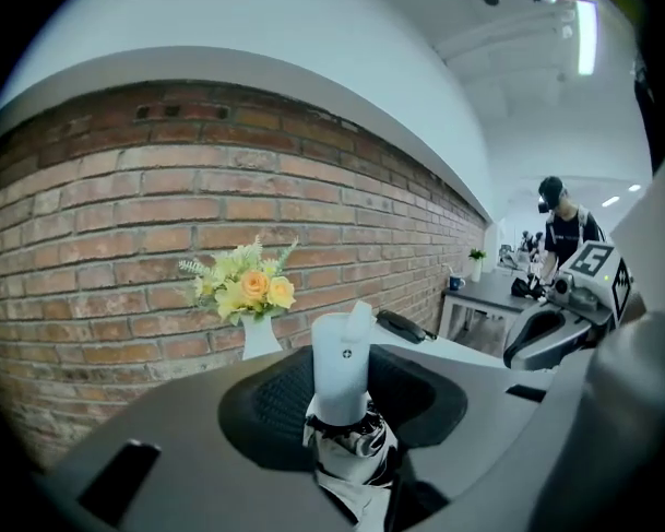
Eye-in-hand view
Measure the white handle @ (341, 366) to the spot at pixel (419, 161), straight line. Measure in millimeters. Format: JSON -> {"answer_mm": 808}
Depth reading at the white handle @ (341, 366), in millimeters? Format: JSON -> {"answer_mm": 86}
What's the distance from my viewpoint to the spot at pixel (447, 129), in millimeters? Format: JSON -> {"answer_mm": 585}
